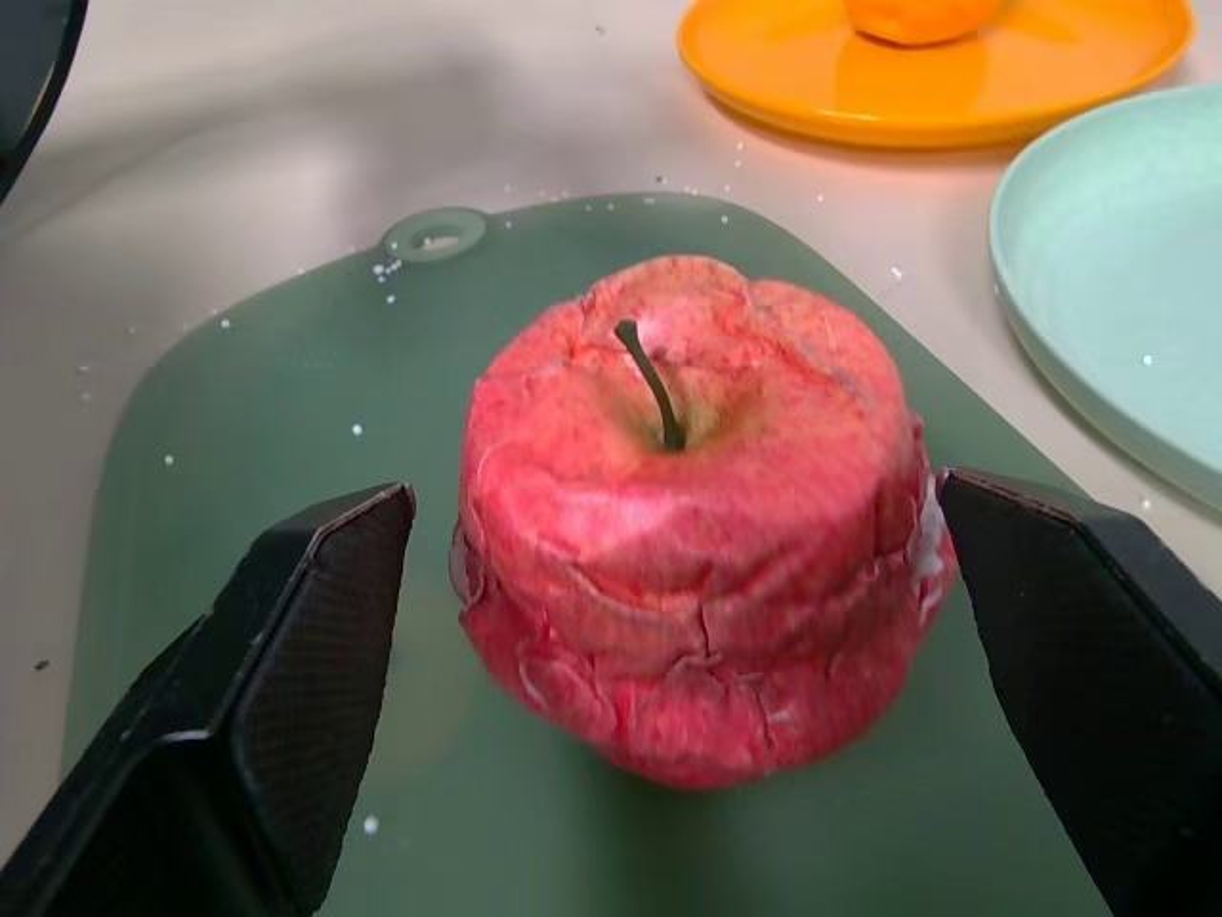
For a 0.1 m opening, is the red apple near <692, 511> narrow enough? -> Yes.
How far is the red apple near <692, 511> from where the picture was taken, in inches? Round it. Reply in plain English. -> Relative to the camera, the red apple near <692, 511> sits at a depth of 3 in.
